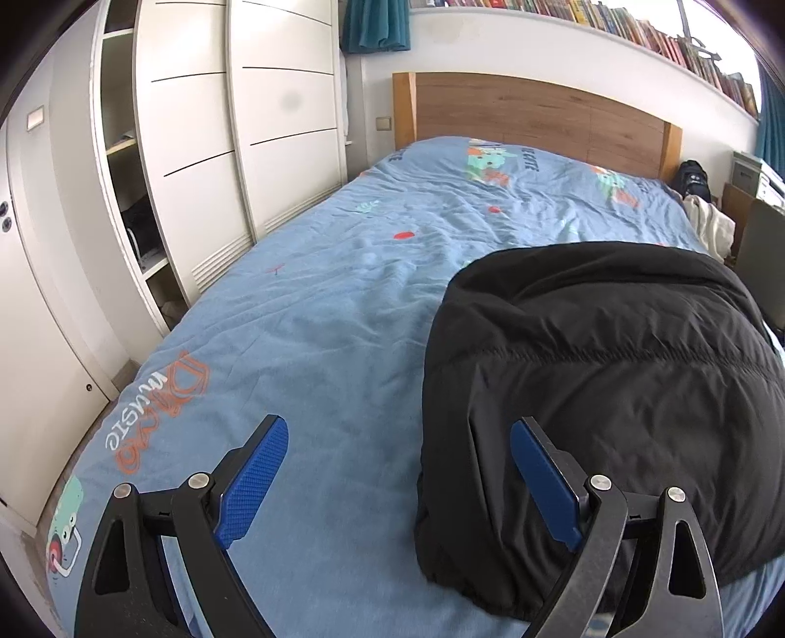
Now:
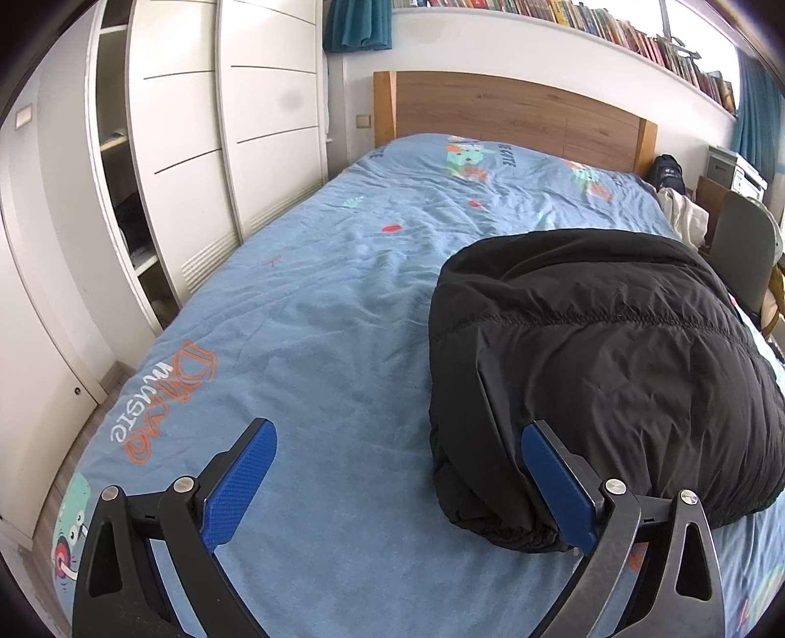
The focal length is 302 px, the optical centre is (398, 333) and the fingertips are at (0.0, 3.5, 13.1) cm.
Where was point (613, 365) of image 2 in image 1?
[634, 417]
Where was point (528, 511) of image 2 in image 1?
[510, 586]
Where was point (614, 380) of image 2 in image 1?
[633, 437]
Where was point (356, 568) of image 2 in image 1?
[323, 610]
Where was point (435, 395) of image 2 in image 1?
[425, 435]
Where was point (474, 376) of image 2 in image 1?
[464, 426]
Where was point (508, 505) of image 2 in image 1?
[488, 578]
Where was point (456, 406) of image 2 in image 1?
[444, 457]
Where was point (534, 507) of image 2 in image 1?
[516, 582]
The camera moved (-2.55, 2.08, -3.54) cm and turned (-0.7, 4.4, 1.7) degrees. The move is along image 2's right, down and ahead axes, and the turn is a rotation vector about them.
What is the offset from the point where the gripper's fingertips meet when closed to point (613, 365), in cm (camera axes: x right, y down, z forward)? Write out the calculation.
In image 1: (634, 417)
Lens distortion: too large to triangulate
Estimated depth ≈ 18.1 cm
Right of the camera ≈ 15.8 cm
Down from the camera ≈ 2.4 cm
From the fingertips = (right, down, depth) - fingertips = (15.8, 2.4, 18.1) - (0.0, 3.5, 13.1) = (15.8, -1.1, 5.0) cm
Would the fingertips close on that exact spot? no
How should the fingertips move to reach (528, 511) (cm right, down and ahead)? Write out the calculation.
In image 1: (510, 586)
Lens distortion: too large to triangulate
Estimated depth ≈ 14.4 cm
Right of the camera ≈ 7.7 cm
Down from the camera ≈ 10.6 cm
From the fingertips = (right, down, depth) - fingertips = (7.7, 10.6, 14.4) - (0.0, 3.5, 13.1) = (7.7, 7.1, 1.3) cm
Would the fingertips close on that exact spot? no
